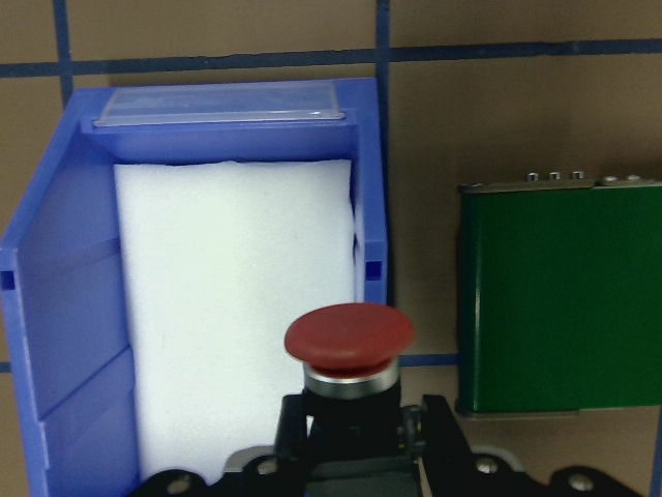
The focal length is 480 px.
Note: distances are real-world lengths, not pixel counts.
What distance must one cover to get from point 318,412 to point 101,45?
0.340m

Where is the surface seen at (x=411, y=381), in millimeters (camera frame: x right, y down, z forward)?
(65, 109, 401)

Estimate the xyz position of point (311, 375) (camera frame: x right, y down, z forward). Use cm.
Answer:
(-0.6, 3.7, 14.3)

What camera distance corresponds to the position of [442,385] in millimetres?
402

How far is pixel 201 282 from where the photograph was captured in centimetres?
35.7

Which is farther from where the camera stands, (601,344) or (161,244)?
(161,244)

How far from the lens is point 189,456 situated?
383mm

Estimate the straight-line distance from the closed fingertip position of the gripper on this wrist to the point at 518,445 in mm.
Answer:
312

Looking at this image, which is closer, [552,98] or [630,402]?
[630,402]

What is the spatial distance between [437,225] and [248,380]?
0.190m

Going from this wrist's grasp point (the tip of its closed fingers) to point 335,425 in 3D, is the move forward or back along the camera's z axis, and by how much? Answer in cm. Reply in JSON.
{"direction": "back", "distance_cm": 2.3}

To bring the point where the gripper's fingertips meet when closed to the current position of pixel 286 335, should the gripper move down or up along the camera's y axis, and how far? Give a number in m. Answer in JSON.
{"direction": "up", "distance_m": 0.031}

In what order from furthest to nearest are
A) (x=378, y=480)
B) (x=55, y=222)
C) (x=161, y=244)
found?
(x=161, y=244) → (x=55, y=222) → (x=378, y=480)

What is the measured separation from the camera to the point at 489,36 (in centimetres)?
35.2

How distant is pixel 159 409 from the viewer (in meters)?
0.376

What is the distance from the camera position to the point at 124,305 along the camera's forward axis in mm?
360

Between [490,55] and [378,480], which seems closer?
[378,480]

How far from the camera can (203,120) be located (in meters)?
0.305

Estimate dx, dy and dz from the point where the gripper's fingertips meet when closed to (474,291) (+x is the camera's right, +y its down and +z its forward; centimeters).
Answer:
(8.0, -3.0, 15.6)

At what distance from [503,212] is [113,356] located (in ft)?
0.941

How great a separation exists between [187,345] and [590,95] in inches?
14.07

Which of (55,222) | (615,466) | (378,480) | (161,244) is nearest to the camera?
(378,480)

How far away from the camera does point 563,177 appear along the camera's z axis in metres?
0.370

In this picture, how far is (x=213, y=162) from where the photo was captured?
0.347m

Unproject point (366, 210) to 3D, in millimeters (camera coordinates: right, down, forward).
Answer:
(17, -21, 252)

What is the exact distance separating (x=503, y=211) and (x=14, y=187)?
368mm

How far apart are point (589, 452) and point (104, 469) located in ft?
1.273
